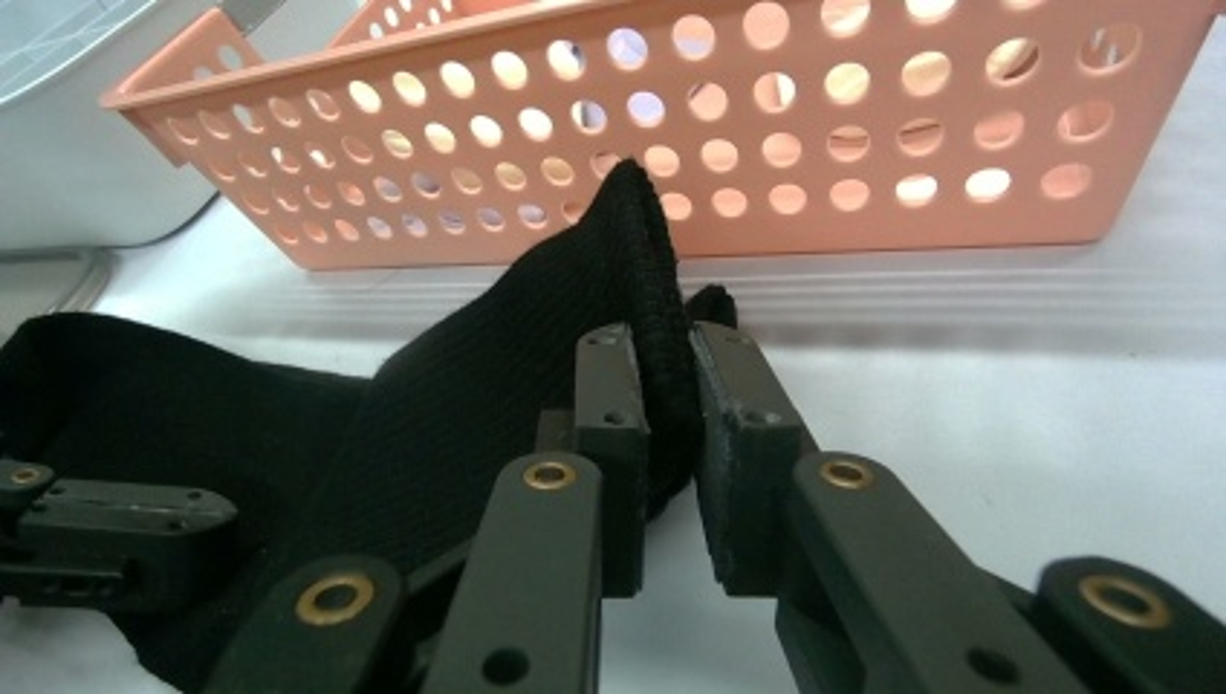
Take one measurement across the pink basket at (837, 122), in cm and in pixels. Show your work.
Actual size ≈ 26.9 cm
Opposite edges: (153, 141), (1167, 107)
Size in the image = sqrt((1167 - 153)^2 + (141 - 107)^2) = 1015 px
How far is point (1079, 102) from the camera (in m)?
0.123
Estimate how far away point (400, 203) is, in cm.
20.0
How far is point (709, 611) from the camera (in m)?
0.126
